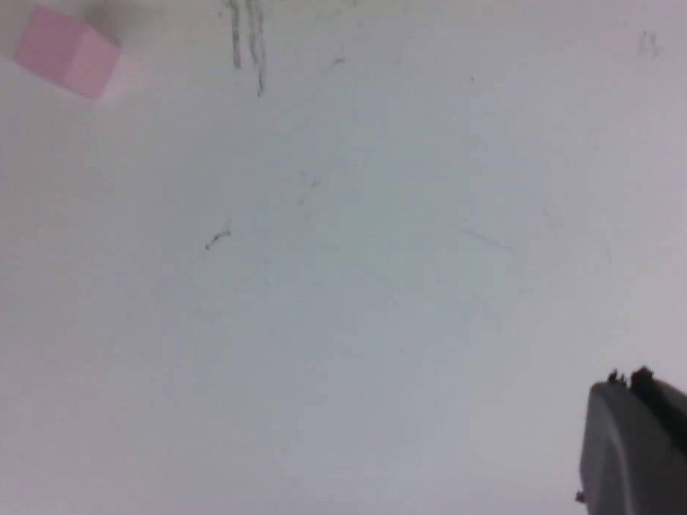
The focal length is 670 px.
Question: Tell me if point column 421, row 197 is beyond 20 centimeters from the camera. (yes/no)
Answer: yes

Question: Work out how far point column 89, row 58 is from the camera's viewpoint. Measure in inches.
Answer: about 14.9 inches

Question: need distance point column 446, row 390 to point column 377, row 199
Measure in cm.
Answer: about 10.7 centimeters

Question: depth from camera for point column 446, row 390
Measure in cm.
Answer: about 34.0 centimeters

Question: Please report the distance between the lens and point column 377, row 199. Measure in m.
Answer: about 0.361 meters

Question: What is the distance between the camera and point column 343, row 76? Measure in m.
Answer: about 0.373 meters

